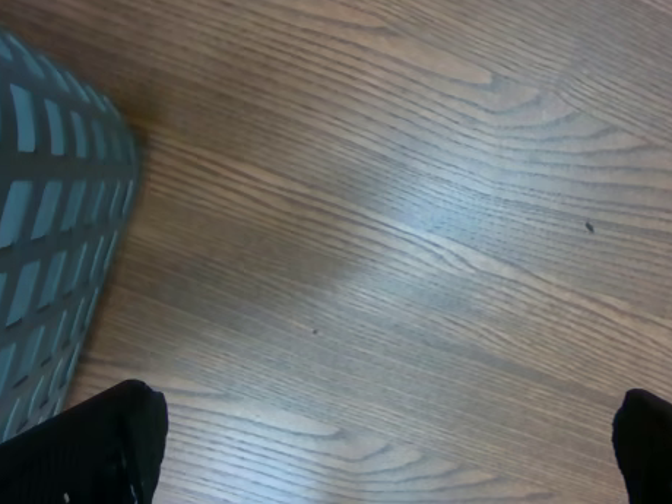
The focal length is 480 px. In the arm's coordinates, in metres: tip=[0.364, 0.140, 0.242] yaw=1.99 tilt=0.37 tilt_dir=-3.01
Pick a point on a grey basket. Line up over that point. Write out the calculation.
Grey basket: at (25, 139)
Spot straight below the gripper: (346, 255)
Gap right in the picture ~ -0.114 m
Gap up in the picture ~ 0.061 m
Picture right, in the arm's axes = (cos(yaw), sin(yaw)) = (cos(1.99), sin(1.99)) = (-0.407, 0.913)
Picture up, in the arm's axes = (-sin(yaw), cos(yaw)) = (-0.913, -0.407)
Move = gap right * picture right + gap up * picture up = -0.114 * (-0.407, 0.913) + 0.061 * (-0.913, -0.407) = (-0.009, -0.129) m
Target = tip + move = (0.364, 0.140) + (-0.009, -0.129) = (0.355, 0.011) m
Length of the move = sqrt((-0.009)**2 + (-0.129)**2) = 0.129 m
Lined up before the move (within 0.02 m)? 0.129 >= 0.02, so no
